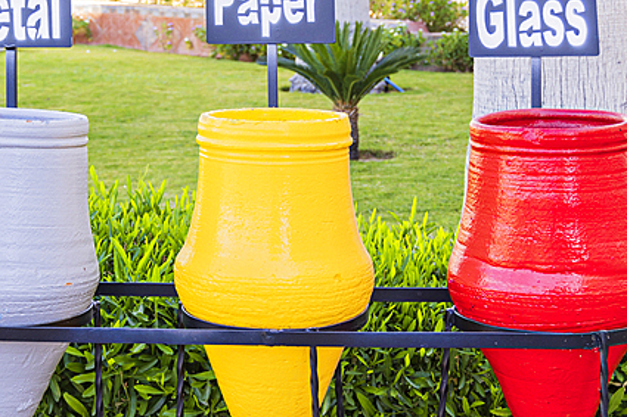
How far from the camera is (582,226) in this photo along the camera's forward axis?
2.19 metres

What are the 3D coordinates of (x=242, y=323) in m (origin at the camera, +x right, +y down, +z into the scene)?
(-0.13, 0.21, 2.15)

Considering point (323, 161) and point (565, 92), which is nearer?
point (323, 161)

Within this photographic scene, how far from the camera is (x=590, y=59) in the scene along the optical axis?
4.06 m

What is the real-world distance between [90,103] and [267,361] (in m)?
8.75

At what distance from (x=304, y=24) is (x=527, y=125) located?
1.60 ft

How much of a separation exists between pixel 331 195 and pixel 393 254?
0.68 m

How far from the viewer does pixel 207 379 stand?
102 inches

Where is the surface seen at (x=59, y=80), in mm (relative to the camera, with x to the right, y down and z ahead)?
(-2666, -1360, 12490)

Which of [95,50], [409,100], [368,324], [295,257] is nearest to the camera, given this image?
[295,257]

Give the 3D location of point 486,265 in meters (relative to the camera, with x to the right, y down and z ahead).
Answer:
(0.31, 0.11, 2.25)

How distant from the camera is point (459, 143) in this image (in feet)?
29.1

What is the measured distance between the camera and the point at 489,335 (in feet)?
7.10

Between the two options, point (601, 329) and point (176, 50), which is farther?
point (176, 50)

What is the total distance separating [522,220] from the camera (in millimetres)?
2211

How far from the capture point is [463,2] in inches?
721

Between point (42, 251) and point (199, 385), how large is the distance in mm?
575

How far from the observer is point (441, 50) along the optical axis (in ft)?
46.8

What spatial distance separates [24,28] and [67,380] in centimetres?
78

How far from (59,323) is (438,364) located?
0.88 meters

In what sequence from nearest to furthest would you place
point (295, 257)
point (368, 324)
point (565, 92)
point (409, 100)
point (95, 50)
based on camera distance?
point (295, 257) < point (368, 324) < point (565, 92) < point (409, 100) < point (95, 50)

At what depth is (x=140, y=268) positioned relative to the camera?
2.75 metres

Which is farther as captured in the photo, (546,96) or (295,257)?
(546,96)
